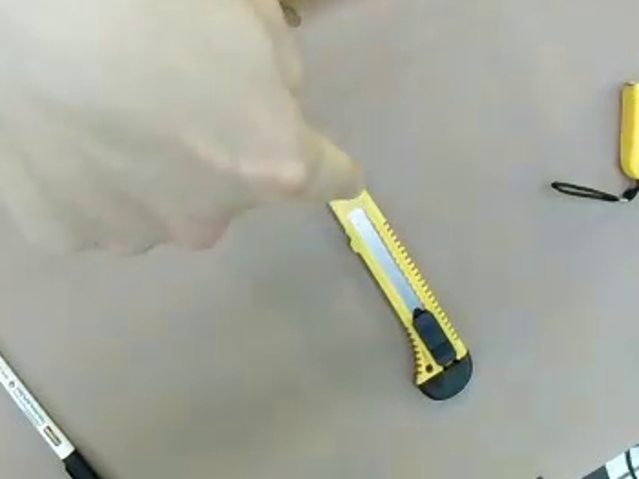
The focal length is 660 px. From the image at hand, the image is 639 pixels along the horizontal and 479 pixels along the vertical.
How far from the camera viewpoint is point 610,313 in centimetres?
40.5

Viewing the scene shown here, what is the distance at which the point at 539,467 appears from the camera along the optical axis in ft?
1.353

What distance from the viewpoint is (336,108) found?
0.381 m

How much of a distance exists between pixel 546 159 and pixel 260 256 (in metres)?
0.185

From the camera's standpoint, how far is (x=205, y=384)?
392mm

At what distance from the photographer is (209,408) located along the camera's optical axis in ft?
1.291

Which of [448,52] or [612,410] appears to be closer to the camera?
[448,52]

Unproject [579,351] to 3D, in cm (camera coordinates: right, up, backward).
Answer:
(17.1, -7.0, -40.6)

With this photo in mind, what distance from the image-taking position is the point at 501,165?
1.280 ft

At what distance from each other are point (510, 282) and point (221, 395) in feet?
0.628

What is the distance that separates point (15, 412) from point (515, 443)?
33.0 centimetres

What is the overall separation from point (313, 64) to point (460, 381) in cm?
20.8

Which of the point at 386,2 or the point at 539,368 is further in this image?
the point at 539,368

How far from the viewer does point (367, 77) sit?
38.0 centimetres

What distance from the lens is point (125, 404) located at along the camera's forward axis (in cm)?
39.0

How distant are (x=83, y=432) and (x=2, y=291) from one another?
0.103 meters

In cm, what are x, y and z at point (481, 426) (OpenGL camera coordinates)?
(10.5, -11.9, -40.6)

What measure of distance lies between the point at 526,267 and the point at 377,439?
0.470ft

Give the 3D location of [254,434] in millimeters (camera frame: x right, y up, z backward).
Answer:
(-40, -120, -397)

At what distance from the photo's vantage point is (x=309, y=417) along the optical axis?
1.306 feet
